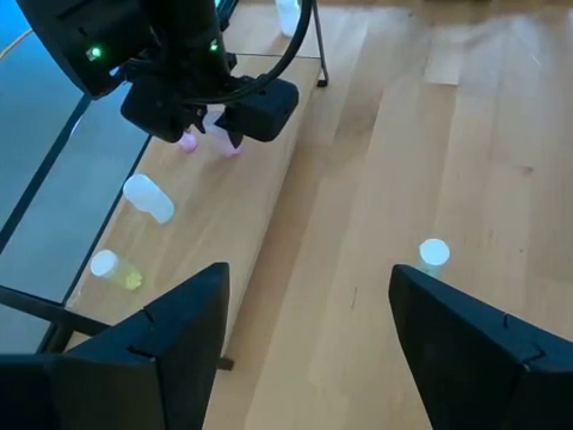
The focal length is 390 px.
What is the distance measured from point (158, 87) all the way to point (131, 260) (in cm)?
20.8

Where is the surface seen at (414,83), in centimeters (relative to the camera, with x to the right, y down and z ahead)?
(17.4, -18.0, 53.1)

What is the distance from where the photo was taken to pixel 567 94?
479 millimetres

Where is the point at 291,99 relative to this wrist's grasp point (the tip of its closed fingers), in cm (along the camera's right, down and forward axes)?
(-0.2, -12.5, 24.5)

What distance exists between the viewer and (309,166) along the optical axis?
50.2cm

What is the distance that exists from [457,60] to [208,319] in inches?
22.30

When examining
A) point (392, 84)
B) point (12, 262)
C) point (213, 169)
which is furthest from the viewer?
point (12, 262)

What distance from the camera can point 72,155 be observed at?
180.4 cm

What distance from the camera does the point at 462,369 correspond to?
73mm

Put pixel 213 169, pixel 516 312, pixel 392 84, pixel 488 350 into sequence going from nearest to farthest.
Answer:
pixel 488 350, pixel 516 312, pixel 213 169, pixel 392 84

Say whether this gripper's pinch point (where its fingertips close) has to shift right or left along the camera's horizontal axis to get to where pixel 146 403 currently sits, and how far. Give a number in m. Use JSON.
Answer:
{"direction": "left", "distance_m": 0.028}

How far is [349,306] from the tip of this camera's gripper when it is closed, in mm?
321

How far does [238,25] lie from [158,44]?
39.6 cm

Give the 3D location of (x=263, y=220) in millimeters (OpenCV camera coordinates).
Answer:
(-26, 6, 430)

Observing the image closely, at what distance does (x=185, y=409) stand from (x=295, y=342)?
352mm

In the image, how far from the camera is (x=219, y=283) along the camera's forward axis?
91mm

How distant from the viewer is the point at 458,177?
457 millimetres

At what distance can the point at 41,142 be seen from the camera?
6.191ft

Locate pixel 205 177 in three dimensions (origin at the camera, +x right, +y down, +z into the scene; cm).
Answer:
(-9.8, -4.6, 46.7)

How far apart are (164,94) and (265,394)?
0.304 metres

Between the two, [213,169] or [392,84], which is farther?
[392,84]

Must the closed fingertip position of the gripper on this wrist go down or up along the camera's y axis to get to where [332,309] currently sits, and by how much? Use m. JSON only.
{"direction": "down", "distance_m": 0.082}

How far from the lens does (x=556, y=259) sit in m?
0.397

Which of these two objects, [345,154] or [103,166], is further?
[103,166]

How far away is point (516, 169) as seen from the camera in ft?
1.471

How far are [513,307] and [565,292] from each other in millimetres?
51

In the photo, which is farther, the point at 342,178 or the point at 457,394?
the point at 342,178
